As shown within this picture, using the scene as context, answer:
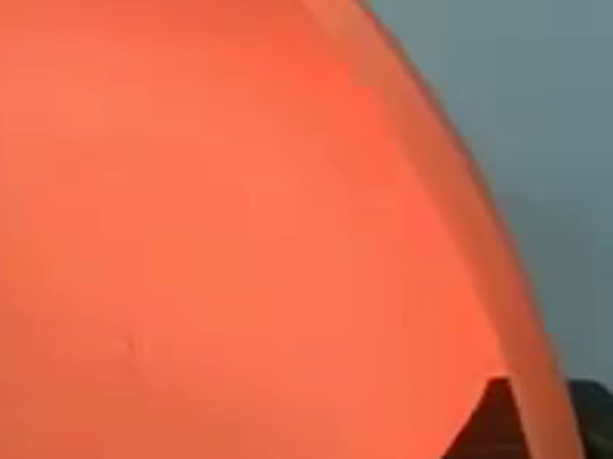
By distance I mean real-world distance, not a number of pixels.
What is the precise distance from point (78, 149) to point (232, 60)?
26 mm

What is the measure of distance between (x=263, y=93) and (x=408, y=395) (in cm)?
3.8

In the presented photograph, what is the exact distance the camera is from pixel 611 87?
7.66 inches

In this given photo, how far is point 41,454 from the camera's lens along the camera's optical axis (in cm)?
14.1

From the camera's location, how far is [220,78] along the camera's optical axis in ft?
0.381

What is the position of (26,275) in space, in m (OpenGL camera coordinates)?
(-0.036, -0.006, -0.137)

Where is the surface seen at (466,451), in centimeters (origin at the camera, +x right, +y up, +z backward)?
(1.4, -1.9, -8.4)

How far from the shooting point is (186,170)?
12.4 cm

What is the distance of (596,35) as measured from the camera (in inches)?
7.75

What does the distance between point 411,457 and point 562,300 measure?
0.093 metres

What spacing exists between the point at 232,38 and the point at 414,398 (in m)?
0.045

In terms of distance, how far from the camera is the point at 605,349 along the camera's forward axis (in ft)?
0.634

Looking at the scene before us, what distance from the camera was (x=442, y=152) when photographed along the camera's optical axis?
76 mm

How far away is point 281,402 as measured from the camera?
0.126m

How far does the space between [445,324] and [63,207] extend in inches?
2.11

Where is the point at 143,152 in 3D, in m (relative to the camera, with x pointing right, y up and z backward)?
(-0.019, 0.009, -0.126)

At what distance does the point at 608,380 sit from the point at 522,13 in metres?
0.078

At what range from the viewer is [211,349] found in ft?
0.426
